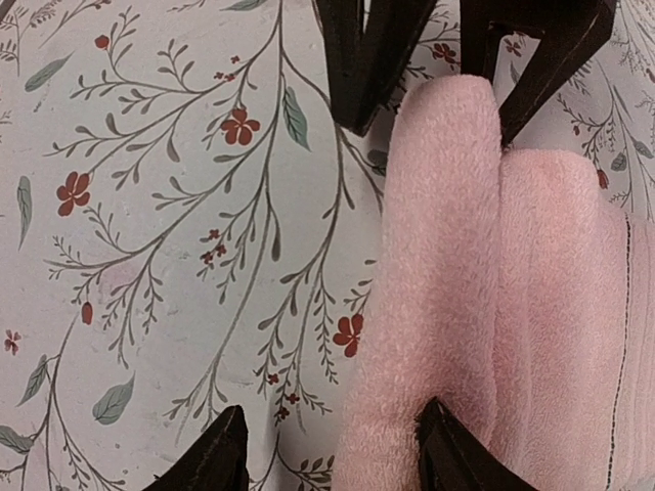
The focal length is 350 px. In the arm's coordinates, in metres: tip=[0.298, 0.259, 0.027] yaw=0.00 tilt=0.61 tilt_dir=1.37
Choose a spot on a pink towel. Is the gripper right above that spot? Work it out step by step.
Pink towel: at (510, 307)
Spot straight below the gripper: (324, 401)
Offset right in the picture ≈ 0.060 m
Offset up in the picture ≈ 0.031 m
Picture right, in the arm's axes = (cos(yaw), sin(yaw)) = (cos(0.00), sin(0.00)) = (1.000, 0.000)
Picture up, in the arm's axes = (-sin(yaw), cos(yaw)) = (0.000, 1.000)
Move = offset right × picture right + offset up × picture up = 0.060 × (1.000, 0.000) + 0.031 × (0.000, 1.000) = (0.060, 0.031) m
Goal = tip + move = (0.298, 0.259) + (0.060, 0.031) = (0.358, 0.290) m
Distance to move = √(0.060² + 0.031²) = 0.068 m
Lined up (within 0.02 m)? 0.068 ≥ 0.02, so no
